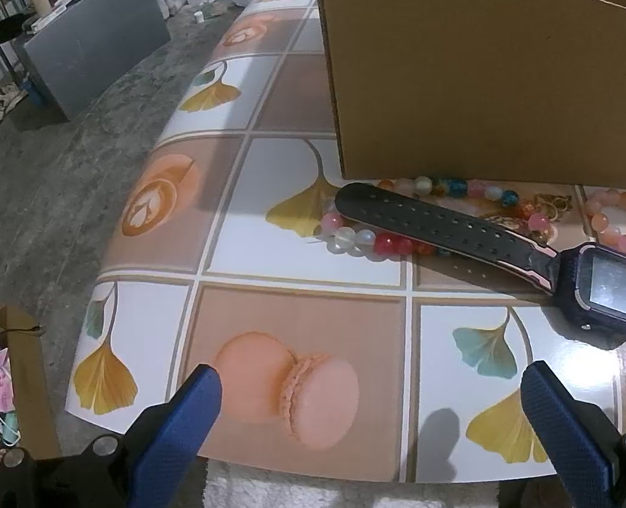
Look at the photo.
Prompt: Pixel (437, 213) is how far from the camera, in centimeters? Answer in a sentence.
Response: From where the picture was taken, pixel (437, 213) is about 16.4 cm away.

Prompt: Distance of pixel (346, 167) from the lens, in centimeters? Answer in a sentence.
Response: From the lens, pixel (346, 167) is about 18.6 cm away.

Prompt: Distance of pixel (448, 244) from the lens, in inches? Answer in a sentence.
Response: Along the camera's viewing axis, pixel (448, 244) is 6.2 in out.

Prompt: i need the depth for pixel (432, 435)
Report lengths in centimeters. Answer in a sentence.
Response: Pixel (432, 435) appears at a camera distance of 12.5 cm.

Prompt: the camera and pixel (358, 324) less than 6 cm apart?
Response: No

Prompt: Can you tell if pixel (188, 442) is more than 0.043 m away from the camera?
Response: Yes

